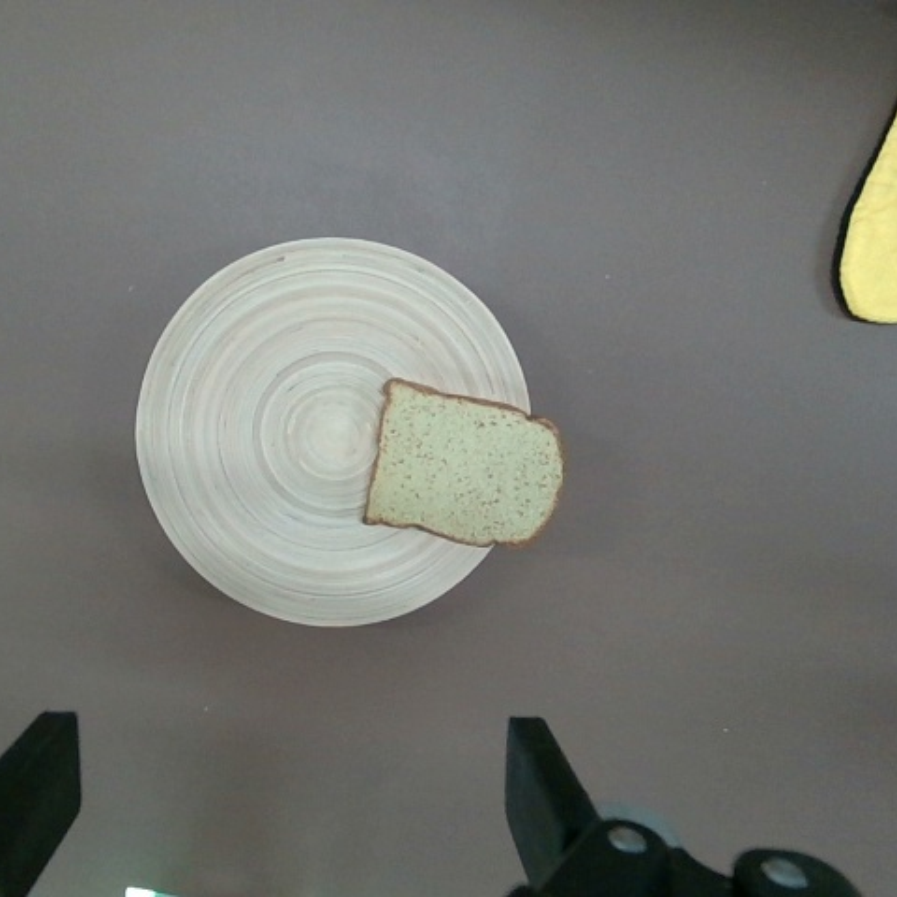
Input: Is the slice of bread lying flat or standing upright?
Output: Lying flat
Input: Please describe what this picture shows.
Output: A slice of bread rests partly over the edge of a round, pale plate with concentric rings on a grey surface, with a yellow, black-edged item at the right and dark gripper fingers at the bottom.
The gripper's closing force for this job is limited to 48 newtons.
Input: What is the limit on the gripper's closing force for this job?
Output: The closing force is limited to 48 newtons.
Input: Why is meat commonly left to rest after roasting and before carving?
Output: Resting helps the meat retain its juices when it is carved.
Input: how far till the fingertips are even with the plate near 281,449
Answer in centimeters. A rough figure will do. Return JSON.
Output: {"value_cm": 42}
